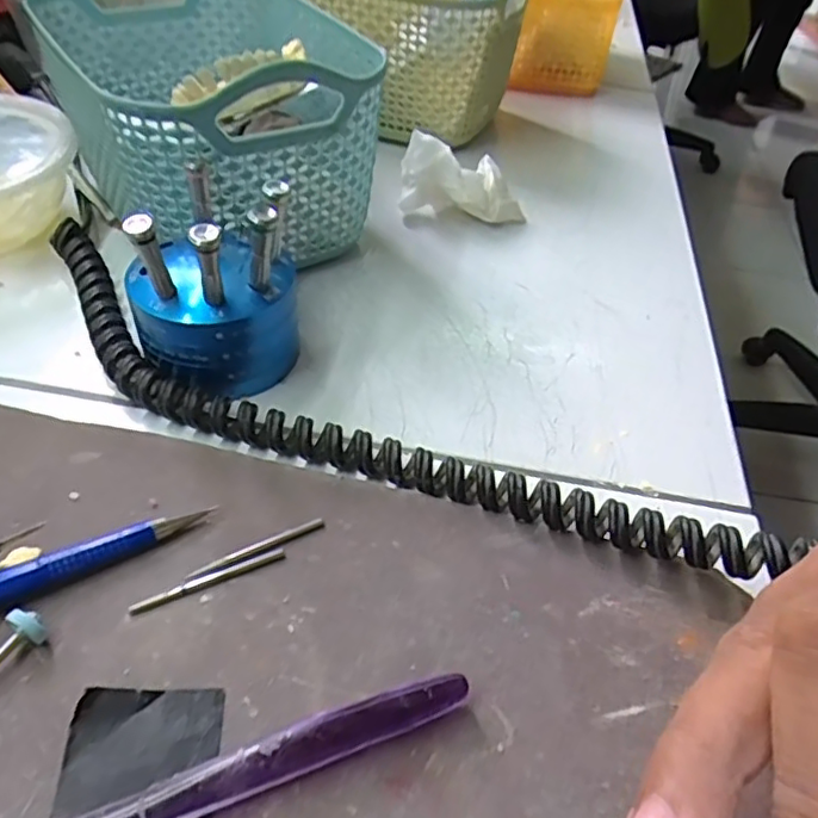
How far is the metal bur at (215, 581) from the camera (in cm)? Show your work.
Opposite edges: (128, 611), (284, 553)
Physical size ≈ 4.7 cm
Size in the image = √((284 − 128)² + (611 − 553)²) = 166 px
Focal length ≈ 690 px
Distance = focal length × physical size ÷ size in the image = 690 × 4.7 ÷ 166 = 19.5 cm
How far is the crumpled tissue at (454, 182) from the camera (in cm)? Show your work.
Opposite edges: (398, 203), (525, 218)
Physical size ≈ 6.5 cm
Size in the image = √((525 − 398)² + (218 − 203)²) = 128 px
Distance = focal length × physical size ÷ size in the image = 690 × 6.5 ÷ 128 = 35.0 cm
